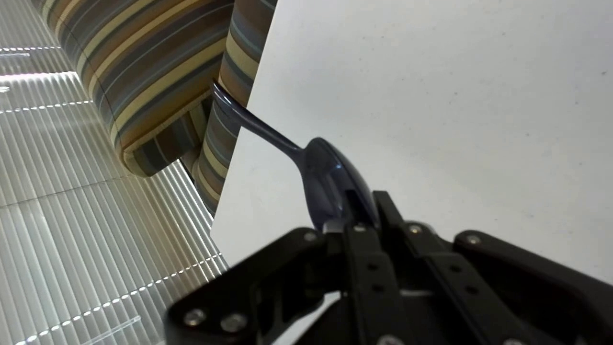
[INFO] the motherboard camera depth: Not in frame.
[INFO] 3D dist point (14,61) to the black ladle at (323,180): 158.9 centimeters.
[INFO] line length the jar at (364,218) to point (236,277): No jar in view.
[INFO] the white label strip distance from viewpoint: Not in the image.
